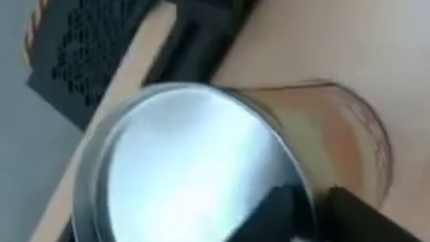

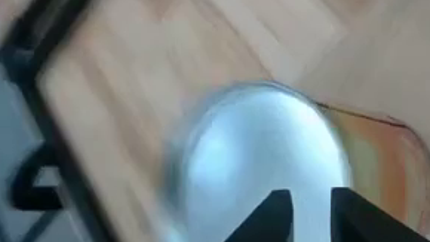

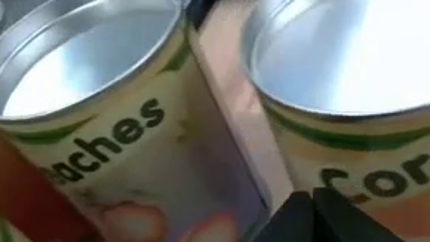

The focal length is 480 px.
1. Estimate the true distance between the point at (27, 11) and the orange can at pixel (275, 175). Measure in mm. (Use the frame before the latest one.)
I'd say 545 mm.
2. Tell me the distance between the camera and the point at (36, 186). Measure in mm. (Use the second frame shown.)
Approximately 566 mm.
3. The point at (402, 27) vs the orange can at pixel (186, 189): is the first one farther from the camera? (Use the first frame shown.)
Yes
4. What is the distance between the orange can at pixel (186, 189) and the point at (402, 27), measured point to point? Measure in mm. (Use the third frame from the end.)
Somewhere around 113 mm.
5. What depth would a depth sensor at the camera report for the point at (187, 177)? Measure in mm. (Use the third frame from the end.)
The point at (187, 177) sits about 119 mm away.
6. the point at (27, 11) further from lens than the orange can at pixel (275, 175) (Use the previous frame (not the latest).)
Yes
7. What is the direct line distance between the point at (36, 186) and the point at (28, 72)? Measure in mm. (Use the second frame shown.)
Around 145 mm.
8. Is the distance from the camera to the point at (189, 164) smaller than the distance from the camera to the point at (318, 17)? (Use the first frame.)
Yes
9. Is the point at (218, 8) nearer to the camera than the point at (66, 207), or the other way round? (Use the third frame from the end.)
The point at (218, 8) is nearer.
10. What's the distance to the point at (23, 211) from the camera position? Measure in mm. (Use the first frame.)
The camera is 1331 mm from the point at (23, 211).
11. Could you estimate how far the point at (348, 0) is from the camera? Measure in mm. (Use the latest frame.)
Somewhere near 122 mm.
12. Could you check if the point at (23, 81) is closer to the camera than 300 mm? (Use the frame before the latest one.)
No
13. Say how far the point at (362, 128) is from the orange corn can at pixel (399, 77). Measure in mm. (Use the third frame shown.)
Straight line: 14 mm.
